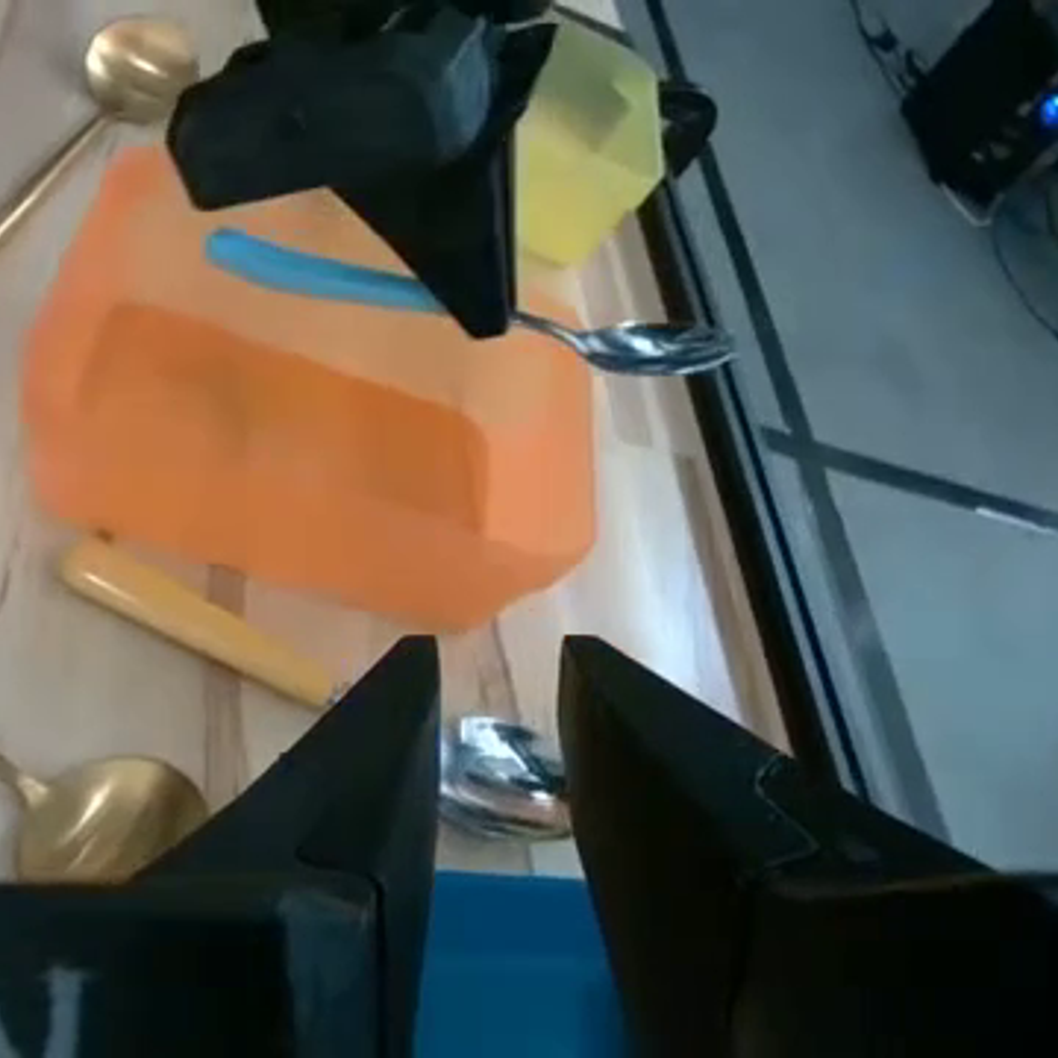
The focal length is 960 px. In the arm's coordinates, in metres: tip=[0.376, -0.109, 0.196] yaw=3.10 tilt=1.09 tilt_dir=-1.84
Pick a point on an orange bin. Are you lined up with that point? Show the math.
Orange bin: pixel (339, 451)
Spot straight below the gripper: (177, 1025)
Gap right in the picture ≈ 0.027 m
Gap up in the picture ≈ 0.207 m
Picture right, in the arm's axes = (cos(yaw), sin(yaw)) = (cos(3.10), sin(3.10)) = (-0.999, 0.042)
Picture up, in the arm's axes = (-sin(yaw), cos(yaw)) = (-0.042, -0.999)
Move = gap right × picture right + gap up × picture up = 0.027 × (-0.999, 0.042) + 0.207 × (-0.042, -0.999) = (-0.036, -0.206) m
Goal = tip + move = (0.376, -0.109) + (-0.036, -0.206) = (0.340, -0.315) m
Length of the move = √((-0.036)² + (-0.206)²) = 0.209 m
Lined up (within 0.02 m)? 0.209 ≥ 0.02, so no
